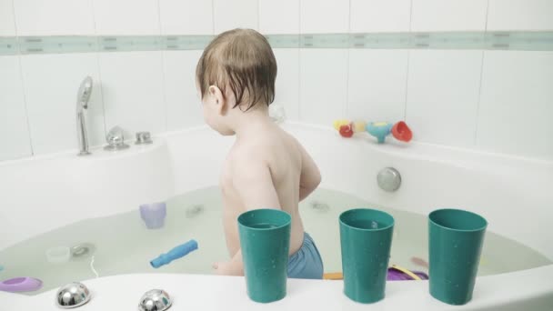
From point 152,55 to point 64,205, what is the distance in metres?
0.67

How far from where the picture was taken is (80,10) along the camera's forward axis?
1.59 metres

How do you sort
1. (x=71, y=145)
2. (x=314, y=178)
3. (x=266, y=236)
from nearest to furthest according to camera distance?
(x=266, y=236), (x=314, y=178), (x=71, y=145)

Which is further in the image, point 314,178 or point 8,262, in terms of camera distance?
point 8,262

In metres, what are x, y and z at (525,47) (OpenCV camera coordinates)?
(0.75, -0.32, 1.42)

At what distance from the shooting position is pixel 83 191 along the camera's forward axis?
1538 mm

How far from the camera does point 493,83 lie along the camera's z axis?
1498 millimetres

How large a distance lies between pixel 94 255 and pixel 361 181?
93 centimetres

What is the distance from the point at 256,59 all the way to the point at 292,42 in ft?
3.95

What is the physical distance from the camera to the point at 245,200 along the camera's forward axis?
0.86 meters

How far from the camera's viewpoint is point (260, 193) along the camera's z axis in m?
0.84

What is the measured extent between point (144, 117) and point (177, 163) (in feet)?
0.74

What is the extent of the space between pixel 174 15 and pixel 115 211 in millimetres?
809

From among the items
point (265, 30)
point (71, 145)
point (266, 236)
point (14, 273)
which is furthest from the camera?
point (265, 30)

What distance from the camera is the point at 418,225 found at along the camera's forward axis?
5.08ft

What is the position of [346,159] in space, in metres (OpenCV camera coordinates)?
(0.26, 0.02, 1.76)

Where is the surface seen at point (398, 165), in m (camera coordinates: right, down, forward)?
(0.42, 0.04, 1.61)

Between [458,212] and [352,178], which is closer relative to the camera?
[458,212]

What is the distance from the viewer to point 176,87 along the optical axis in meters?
1.95

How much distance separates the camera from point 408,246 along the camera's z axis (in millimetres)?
1495

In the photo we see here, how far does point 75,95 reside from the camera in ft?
5.29

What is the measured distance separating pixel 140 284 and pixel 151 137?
1.23 meters

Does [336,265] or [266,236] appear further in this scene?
[336,265]
